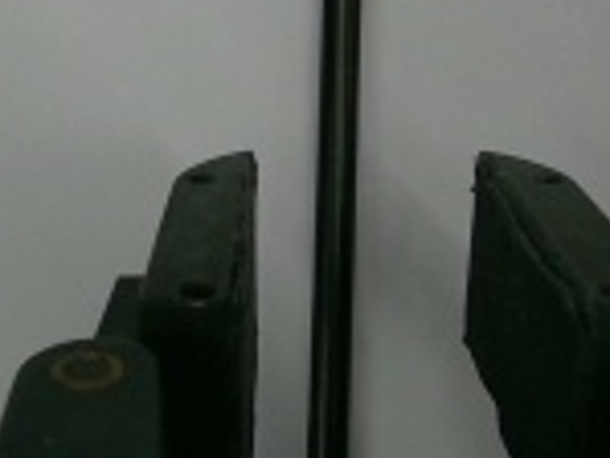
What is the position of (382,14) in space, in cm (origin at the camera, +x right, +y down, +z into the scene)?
(1.2, -3.2, 13.2)

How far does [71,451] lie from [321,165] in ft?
0.249

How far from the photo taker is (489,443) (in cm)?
13.1

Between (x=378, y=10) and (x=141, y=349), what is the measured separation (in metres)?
0.077

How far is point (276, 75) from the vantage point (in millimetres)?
132

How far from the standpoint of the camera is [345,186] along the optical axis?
5.15 inches

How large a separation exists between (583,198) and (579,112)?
1.84 inches

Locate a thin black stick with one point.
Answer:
[333, 92]

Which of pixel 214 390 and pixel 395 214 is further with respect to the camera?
pixel 395 214

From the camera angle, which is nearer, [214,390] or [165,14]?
[214,390]

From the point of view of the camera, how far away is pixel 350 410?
0.430 feet

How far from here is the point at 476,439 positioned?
131 millimetres

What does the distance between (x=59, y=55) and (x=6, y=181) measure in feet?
0.068

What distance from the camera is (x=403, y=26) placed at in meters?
0.132

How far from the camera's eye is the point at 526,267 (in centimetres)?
8.4

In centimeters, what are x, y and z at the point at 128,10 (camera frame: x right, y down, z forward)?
(-2.7, -3.3, 13.2)

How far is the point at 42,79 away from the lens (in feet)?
0.433
